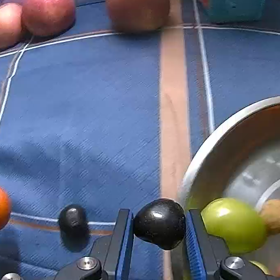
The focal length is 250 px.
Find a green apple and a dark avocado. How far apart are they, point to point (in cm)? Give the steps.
Green apple: pixel (233, 225), depth ≈ 15.5 cm
Dark avocado: pixel (159, 223), depth ≈ 11.6 cm
Difference across the image ≈ 5.1 cm
Depth difference = 15.5 - 11.6 = 3.9 cm
Distance = √(difference across the image² + depth difference²) = √(5.1² + 3.9²) = 6.4 cm
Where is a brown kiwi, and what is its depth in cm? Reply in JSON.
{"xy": [276, 215], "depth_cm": 16.4}
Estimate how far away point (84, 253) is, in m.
0.188
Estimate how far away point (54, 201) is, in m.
0.208
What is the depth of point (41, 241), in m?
0.194
